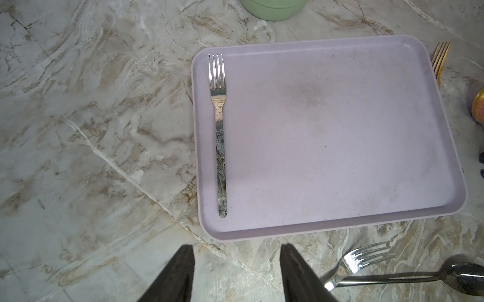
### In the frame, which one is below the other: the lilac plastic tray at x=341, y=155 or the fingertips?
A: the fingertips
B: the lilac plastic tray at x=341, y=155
A

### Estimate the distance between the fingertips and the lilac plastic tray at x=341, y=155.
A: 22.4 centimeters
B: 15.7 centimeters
A

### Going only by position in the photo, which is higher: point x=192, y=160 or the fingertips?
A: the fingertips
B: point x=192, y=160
B

